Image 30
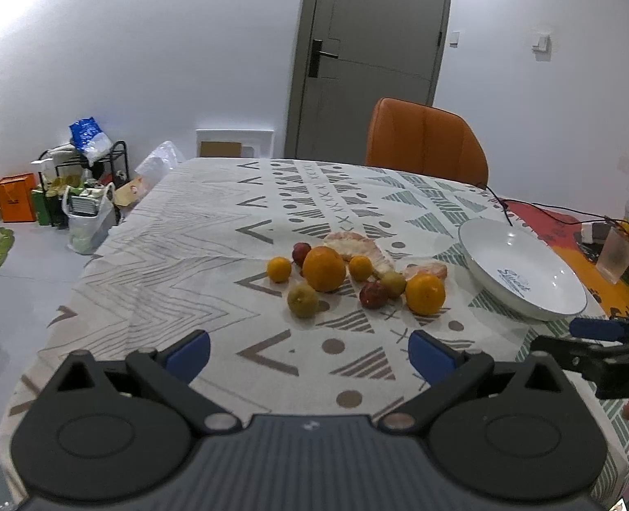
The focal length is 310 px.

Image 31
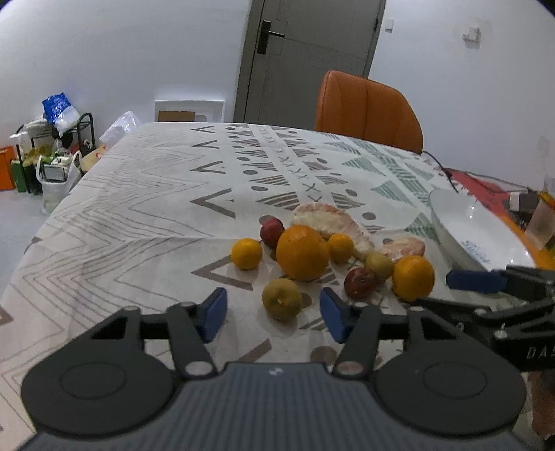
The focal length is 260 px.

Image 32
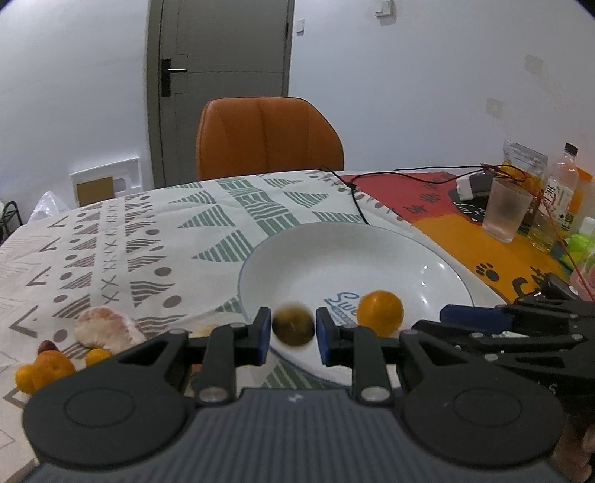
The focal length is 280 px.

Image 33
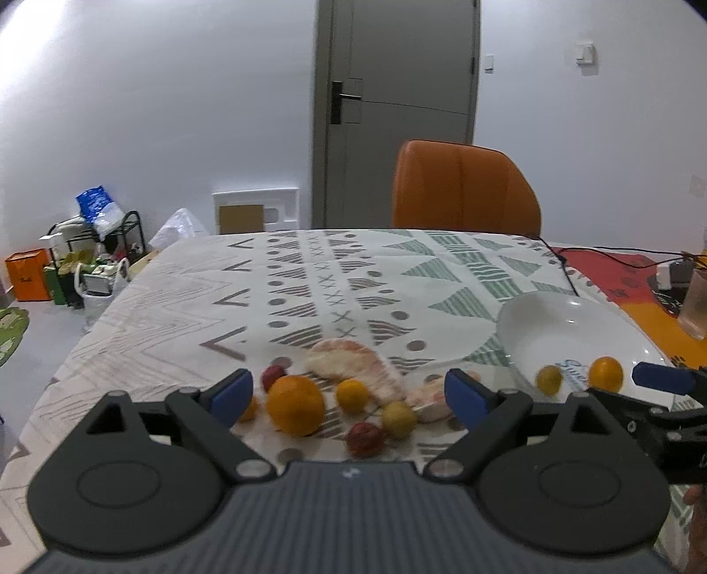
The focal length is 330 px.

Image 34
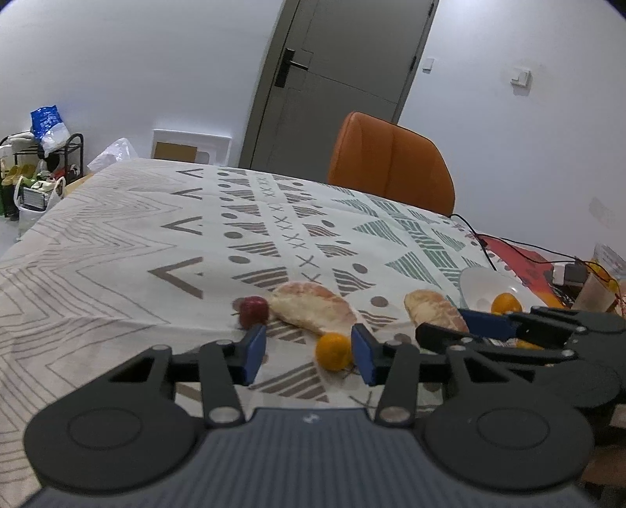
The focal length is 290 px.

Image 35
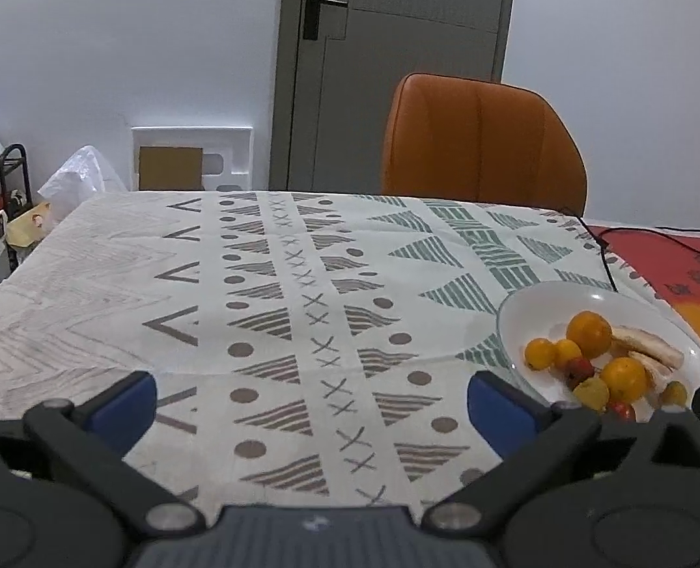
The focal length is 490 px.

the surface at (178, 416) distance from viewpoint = 281 mm.
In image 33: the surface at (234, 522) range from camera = 43 mm.
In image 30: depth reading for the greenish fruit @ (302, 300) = 245 mm.
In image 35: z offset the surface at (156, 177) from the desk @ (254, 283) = 1246 mm.
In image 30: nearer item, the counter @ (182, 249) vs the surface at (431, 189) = The counter @ (182, 249).
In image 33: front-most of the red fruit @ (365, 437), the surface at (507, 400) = The surface at (507, 400).
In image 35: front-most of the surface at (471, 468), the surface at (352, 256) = The surface at (471, 468).
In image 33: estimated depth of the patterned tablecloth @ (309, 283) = 396 mm.
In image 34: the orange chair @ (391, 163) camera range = 821 mm.
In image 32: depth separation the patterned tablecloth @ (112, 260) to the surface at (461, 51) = 315 mm.
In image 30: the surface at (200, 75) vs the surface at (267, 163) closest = The surface at (267, 163).
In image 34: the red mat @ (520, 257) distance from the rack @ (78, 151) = 2079 mm.
